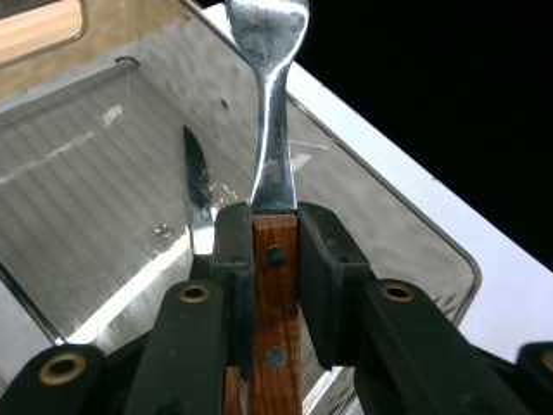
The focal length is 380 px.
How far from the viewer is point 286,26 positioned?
92mm

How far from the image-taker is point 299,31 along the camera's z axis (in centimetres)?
9.2

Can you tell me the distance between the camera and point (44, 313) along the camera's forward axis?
17.7cm

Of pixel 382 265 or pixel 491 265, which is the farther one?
pixel 491 265

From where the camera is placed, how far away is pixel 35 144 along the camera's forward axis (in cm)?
21.6

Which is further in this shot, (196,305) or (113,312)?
(113,312)

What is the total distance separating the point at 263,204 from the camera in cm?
9.2

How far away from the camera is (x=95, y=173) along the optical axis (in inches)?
8.70

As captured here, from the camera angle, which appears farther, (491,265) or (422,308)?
(491,265)

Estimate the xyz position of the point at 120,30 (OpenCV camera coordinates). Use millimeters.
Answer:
(-109, -123, 250)

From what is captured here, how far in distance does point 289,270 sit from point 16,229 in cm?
17.4

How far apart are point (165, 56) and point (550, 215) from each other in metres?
0.472

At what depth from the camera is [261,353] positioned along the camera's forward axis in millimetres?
87

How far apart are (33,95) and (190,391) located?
255 mm

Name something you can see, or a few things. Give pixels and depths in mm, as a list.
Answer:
- knife blade (197,185): 241 mm

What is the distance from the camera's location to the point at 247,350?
2.83 inches

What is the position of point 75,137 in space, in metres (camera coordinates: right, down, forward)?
(-0.128, -0.045, 0.227)

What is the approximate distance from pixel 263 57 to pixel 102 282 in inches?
6.13
